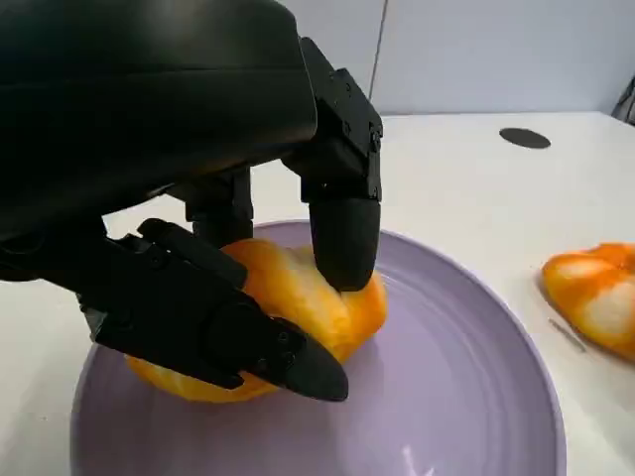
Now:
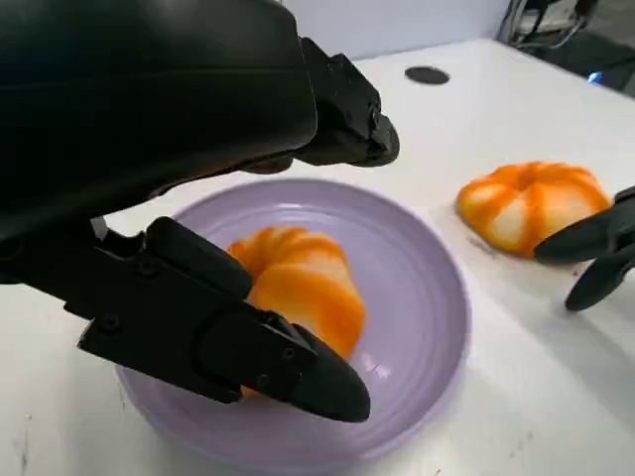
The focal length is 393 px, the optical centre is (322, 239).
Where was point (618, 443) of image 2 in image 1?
out of view
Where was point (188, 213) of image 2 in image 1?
hidden
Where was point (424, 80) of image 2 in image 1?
[519, 142]
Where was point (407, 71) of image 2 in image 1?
[501, 132]
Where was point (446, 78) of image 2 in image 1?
[547, 144]
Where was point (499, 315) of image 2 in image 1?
[583, 431]
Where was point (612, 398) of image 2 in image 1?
out of view
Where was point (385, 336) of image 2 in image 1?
[419, 420]
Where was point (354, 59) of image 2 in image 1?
[445, 114]
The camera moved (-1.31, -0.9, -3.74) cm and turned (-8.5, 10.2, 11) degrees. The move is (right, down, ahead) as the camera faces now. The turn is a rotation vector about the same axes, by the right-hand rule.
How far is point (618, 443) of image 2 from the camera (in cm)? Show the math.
In image 1: out of view, so can't triangulate
Depth ≈ 19.3 cm
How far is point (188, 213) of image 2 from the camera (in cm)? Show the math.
In image 1: hidden, so can't triangulate
Depth ≈ 26.8 cm
